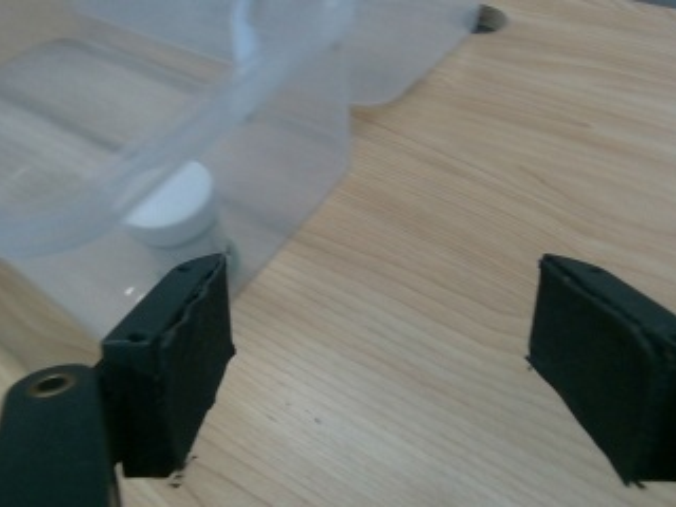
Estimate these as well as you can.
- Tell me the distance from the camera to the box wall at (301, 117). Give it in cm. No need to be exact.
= 21
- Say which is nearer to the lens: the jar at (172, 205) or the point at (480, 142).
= jar at (172, 205)
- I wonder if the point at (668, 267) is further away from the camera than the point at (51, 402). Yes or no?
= yes
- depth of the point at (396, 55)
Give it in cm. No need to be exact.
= 29
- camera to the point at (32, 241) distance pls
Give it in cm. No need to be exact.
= 13
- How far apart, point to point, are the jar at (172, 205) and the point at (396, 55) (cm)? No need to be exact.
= 19
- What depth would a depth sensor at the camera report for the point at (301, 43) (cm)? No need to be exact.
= 18
